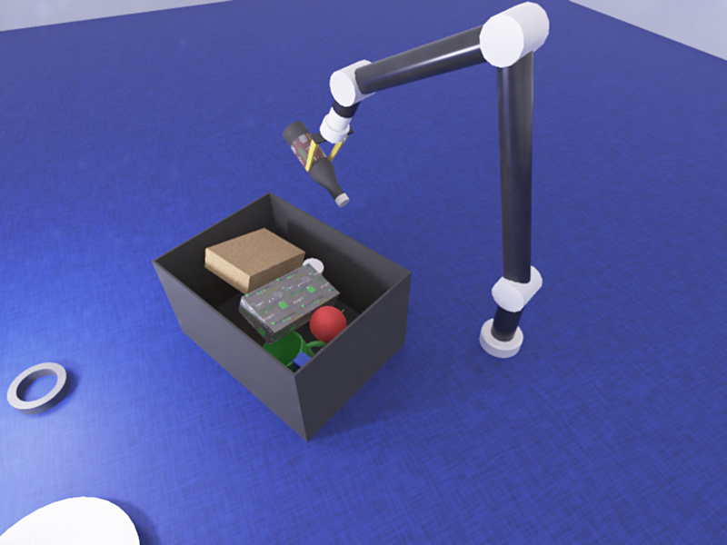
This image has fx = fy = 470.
| measured depth of the box at (253,260) (cm) | 92.8 |
| line length the box at (253,260) to point (556,141) (cm) | 122.9 |
| distance camera to the bottle at (319,162) (cm) | 112.0 |
